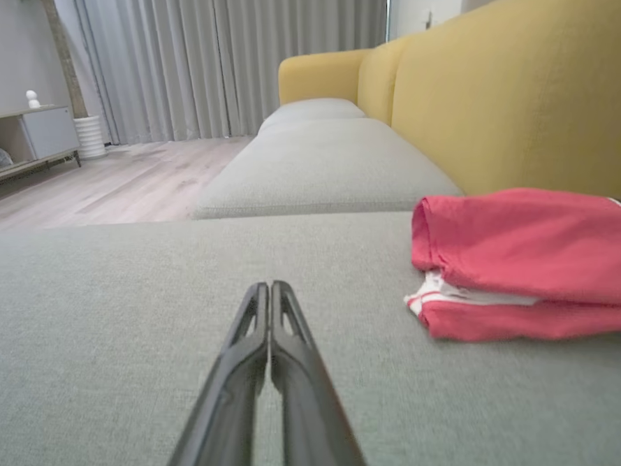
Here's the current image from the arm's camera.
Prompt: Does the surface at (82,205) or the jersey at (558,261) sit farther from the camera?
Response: The surface at (82,205).

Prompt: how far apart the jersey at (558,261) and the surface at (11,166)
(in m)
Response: 2.92 m.

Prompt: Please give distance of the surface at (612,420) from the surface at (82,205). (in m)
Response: 2.19 m.

